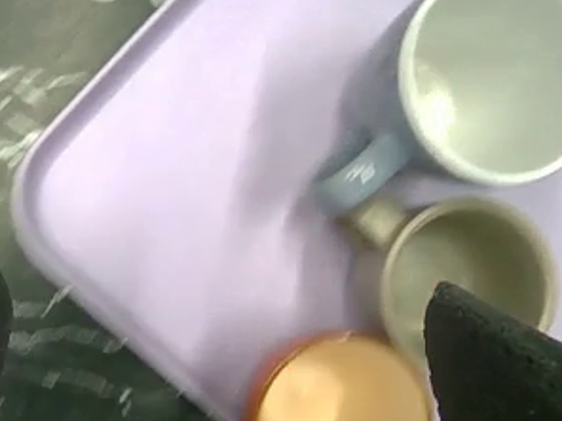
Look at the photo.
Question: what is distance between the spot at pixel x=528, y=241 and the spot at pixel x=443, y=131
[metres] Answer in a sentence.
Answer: distance from the spot at pixel x=528, y=241 to the spot at pixel x=443, y=131 is roughly 0.066 m

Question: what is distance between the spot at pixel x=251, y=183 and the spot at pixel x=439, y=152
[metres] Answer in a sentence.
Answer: distance from the spot at pixel x=251, y=183 to the spot at pixel x=439, y=152 is roughly 0.096 m

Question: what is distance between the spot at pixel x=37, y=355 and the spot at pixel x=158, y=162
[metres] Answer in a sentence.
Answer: distance from the spot at pixel x=37, y=355 to the spot at pixel x=158, y=162 is roughly 0.090 m

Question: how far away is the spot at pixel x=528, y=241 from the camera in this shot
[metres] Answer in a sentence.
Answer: From the lens, the spot at pixel x=528, y=241 is about 0.276 m away.

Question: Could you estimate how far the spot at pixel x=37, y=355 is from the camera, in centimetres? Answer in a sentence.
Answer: The spot at pixel x=37, y=355 is at a depth of 28.5 cm.

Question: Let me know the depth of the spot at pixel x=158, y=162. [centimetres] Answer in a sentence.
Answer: Seen from the camera, the spot at pixel x=158, y=162 lies at a depth of 29.5 cm.

